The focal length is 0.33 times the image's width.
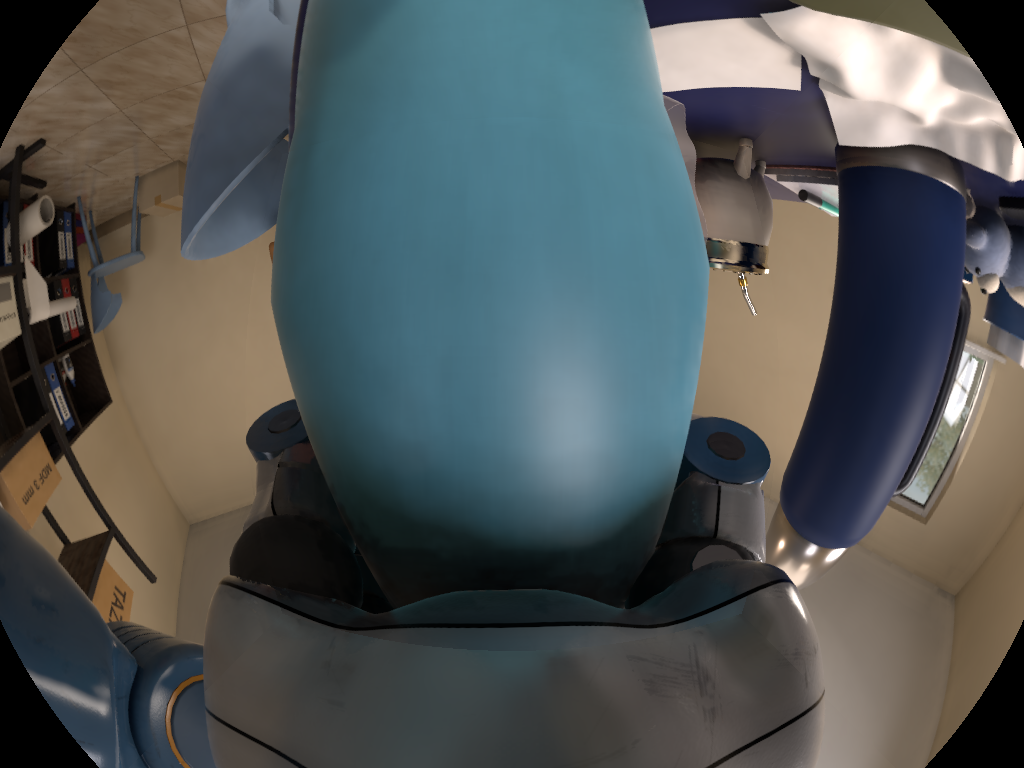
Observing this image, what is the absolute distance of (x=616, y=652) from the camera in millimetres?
26

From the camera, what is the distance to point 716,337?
2.153 meters

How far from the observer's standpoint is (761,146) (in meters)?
0.156

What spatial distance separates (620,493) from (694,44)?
0.149m

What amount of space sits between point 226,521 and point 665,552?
11.011 feet

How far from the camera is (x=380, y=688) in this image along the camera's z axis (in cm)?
2.2

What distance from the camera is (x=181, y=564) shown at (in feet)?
4.834

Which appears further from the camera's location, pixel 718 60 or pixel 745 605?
pixel 718 60

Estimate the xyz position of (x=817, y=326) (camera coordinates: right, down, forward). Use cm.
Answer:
(189.7, -35.7, 148.5)

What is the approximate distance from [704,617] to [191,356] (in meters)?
2.911

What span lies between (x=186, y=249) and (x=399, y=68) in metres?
0.401

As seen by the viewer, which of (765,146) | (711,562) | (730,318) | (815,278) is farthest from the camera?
(730,318)

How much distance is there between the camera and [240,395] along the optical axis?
6.633 feet

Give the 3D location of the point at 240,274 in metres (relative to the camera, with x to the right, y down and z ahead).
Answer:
(-1.928, -0.778, 1.785)

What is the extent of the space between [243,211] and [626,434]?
64.5 centimetres

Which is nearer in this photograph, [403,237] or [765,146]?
[403,237]

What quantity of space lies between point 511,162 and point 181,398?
302.2 centimetres

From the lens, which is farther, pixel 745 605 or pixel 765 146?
pixel 765 146

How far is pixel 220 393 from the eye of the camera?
191.3 cm

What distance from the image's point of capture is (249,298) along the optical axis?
1881 mm

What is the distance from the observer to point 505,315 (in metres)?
0.026

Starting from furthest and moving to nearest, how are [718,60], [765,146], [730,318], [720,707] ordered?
[730,318], [765,146], [718,60], [720,707]

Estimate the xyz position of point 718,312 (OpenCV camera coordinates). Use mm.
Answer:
(1475, -511, 2083)
